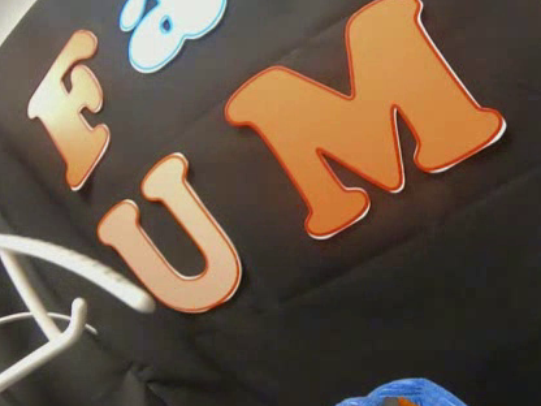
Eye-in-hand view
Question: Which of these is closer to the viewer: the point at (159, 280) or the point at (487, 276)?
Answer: The point at (487, 276).

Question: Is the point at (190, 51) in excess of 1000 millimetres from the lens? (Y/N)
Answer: N.

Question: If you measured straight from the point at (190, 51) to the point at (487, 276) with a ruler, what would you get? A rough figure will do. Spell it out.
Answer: Seven hundred thirty-one millimetres.

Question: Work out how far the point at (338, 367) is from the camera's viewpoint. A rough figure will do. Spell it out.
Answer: Seven hundred seventy-one millimetres.

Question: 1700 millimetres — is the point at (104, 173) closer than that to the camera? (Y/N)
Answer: Y.

